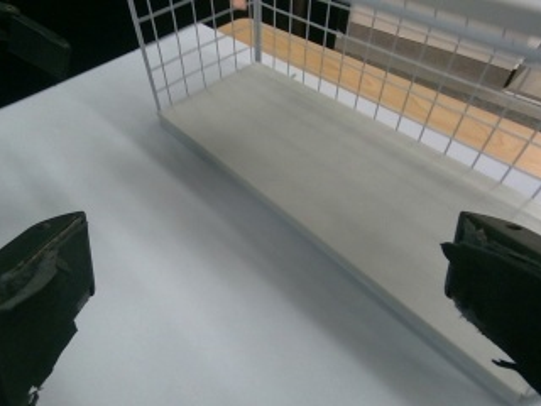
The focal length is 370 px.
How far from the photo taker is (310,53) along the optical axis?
53.2 centimetres

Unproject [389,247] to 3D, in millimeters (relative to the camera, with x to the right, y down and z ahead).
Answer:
(90, 34, 290)

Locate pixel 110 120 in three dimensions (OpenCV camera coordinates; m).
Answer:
(-0.189, -0.097, 0.418)

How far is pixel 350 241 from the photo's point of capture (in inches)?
11.58

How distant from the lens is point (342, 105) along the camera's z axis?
1.339ft

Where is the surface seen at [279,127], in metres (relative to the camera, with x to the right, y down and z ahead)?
(0.009, -0.078, 0.386)

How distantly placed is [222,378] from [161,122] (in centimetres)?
28.3

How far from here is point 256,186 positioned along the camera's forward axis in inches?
13.07

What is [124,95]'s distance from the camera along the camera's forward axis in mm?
452

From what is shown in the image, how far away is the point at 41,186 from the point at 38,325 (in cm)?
34.7

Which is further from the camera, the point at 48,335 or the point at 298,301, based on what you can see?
the point at 298,301

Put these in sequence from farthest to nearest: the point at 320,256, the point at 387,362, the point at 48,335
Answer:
the point at 320,256 → the point at 387,362 → the point at 48,335

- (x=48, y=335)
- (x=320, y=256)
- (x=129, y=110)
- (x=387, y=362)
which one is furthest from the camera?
(x=129, y=110)

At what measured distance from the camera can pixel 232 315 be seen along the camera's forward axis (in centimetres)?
26.8

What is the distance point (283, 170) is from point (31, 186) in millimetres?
254

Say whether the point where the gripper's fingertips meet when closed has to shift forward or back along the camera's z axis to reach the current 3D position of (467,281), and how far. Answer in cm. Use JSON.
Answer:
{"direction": "back", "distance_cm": 2.7}

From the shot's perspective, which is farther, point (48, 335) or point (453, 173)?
point (453, 173)

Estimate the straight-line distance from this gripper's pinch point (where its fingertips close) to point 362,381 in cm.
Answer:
17.8

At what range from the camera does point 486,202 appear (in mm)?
318

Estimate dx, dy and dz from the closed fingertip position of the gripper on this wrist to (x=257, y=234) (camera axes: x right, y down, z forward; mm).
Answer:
(-10, 20, 202)

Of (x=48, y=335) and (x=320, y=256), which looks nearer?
(x=48, y=335)

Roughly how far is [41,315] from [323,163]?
307 millimetres

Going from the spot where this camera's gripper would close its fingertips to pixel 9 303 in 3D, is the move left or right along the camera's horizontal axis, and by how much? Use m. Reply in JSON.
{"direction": "left", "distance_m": 0.040}

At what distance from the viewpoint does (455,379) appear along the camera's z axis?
0.242 metres

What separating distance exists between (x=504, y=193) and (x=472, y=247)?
0.284 metres

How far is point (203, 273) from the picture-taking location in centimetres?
29.0

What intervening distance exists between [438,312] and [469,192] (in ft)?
0.396
